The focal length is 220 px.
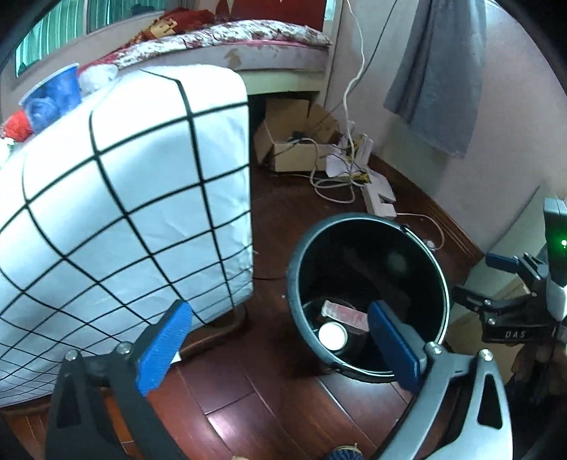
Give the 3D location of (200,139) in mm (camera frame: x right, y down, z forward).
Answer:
(-37, -50, 93)

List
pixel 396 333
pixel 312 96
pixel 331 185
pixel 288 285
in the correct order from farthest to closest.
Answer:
pixel 312 96 > pixel 331 185 > pixel 288 285 > pixel 396 333

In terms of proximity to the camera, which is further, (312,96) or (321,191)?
(312,96)

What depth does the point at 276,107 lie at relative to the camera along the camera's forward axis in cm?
80.3

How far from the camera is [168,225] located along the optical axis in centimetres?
11.9

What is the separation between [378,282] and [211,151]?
39.3 centimetres

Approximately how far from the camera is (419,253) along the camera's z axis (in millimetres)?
292

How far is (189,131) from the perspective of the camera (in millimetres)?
87

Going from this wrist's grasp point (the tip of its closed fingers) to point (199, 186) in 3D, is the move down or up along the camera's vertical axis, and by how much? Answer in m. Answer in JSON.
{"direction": "up", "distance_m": 0.066}

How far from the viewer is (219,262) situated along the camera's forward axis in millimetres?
177

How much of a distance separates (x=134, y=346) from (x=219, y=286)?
0.139m

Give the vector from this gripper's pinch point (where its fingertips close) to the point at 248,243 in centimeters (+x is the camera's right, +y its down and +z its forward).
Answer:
(-2.3, -3.3, 5.2)

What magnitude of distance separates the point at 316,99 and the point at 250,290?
3.070 feet

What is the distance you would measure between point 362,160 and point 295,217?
0.379m

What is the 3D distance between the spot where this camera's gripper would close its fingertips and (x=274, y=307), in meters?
0.356

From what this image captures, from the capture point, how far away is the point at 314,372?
1.255 ft

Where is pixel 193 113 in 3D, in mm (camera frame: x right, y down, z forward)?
(-39, -59, 83)

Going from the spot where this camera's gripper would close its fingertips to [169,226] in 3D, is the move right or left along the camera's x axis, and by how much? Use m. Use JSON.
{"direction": "left", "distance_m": 0.064}

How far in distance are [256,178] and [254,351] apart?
0.567m

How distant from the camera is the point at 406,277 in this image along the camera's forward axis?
1.076 feet

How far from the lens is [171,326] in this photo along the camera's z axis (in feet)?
0.289

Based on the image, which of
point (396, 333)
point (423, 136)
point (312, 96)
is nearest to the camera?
point (396, 333)

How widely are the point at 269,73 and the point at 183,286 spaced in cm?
78.6

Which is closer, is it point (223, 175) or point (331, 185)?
point (223, 175)

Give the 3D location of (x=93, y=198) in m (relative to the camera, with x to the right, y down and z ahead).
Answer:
(-0.086, -0.020, 0.074)

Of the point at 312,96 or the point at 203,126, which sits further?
the point at 312,96

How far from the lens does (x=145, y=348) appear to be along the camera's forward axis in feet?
0.219
